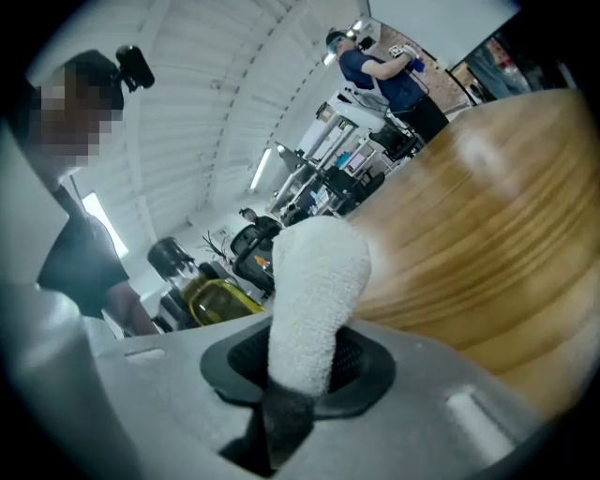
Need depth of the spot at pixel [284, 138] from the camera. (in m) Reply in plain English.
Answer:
Judging by eye, the spot at pixel [284, 138] is 3.26 meters from the camera.
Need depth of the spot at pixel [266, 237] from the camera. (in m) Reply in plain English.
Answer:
Judging by eye, the spot at pixel [266, 237] is 1.10 meters from the camera.
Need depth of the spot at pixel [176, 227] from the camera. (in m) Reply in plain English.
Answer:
Judging by eye, the spot at pixel [176, 227] is 2.48 meters from the camera.
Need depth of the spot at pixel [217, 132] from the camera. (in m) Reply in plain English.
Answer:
Judging by eye, the spot at pixel [217, 132] is 1.79 meters from the camera.
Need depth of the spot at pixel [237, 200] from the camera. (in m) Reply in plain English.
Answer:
Judging by eye, the spot at pixel [237, 200] is 3.69 meters from the camera.
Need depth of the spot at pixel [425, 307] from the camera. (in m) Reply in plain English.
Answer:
Judging by eye, the spot at pixel [425, 307] is 0.09 meters from the camera.
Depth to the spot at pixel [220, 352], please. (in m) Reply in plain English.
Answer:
The spot at pixel [220, 352] is at a depth of 0.06 meters.
